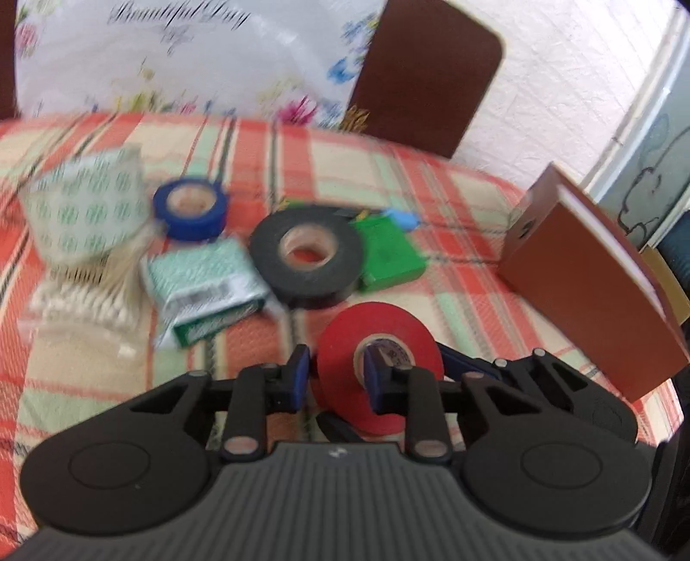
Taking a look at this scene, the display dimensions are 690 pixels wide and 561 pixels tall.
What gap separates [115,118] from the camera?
272 mm

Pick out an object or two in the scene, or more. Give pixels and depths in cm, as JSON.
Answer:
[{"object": "green box", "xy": [388, 255], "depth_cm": 23.9}, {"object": "red tape roll", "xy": [408, 329], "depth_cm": 15.7}, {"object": "teal packet", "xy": [203, 285], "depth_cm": 15.6}, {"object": "blue tape roll", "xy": [190, 207], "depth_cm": 20.2}, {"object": "black tape roll", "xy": [306, 255], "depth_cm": 21.7}, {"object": "green-patterned tape roll", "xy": [86, 207], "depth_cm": 12.8}]

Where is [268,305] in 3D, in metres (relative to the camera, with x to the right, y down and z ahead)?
(-0.037, 0.015, 0.174)

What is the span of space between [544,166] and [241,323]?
71.5cm

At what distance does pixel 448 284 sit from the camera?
0.886 feet

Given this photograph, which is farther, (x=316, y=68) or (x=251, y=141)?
(x=316, y=68)

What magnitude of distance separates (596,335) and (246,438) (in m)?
0.361

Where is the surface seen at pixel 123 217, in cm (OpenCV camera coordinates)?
(-11.9, -3.4, 15.1)

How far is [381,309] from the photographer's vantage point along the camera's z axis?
15.8 centimetres

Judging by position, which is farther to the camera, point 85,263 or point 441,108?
point 441,108

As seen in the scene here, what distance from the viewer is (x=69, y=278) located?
128mm

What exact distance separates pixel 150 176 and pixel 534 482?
0.971 ft

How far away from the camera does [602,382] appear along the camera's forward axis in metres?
0.258

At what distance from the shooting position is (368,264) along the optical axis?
0.226 metres

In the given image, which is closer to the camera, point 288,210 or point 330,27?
point 288,210

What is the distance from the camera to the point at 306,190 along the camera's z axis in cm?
28.6

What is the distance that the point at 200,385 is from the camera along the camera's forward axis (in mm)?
85

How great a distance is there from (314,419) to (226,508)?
0.120 m
